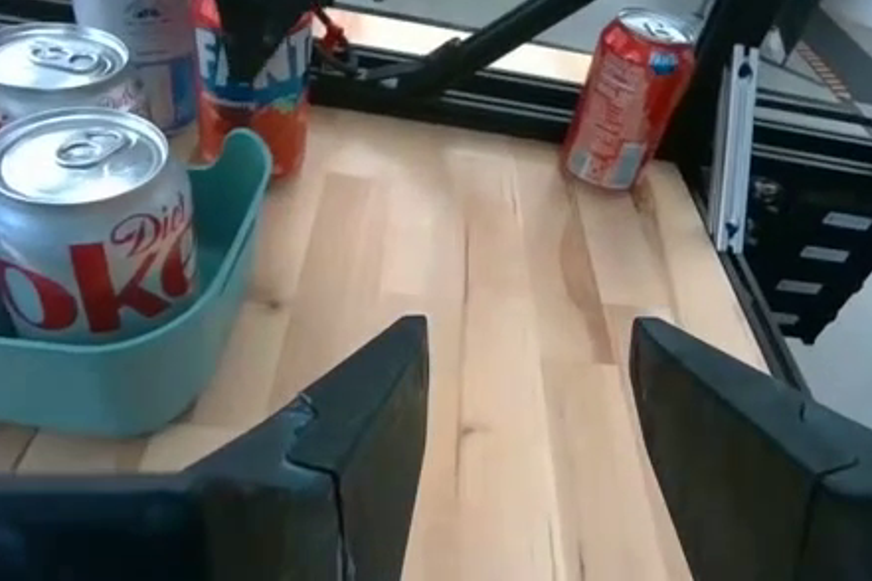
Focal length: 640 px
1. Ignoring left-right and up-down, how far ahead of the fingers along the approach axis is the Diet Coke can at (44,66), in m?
0.151 metres.
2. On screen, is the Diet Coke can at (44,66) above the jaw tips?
Yes.
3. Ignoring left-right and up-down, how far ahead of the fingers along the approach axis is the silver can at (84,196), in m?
0.090 metres.
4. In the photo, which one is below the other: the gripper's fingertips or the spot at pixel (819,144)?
The gripper's fingertips.
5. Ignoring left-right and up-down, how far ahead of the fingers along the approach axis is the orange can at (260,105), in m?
0.280 metres.
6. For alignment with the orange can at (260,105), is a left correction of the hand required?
Yes.
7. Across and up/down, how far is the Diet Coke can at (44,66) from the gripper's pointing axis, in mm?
Left: 174 millimetres, up: 32 millimetres.
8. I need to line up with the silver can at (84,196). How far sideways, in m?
Left: 0.130 metres.
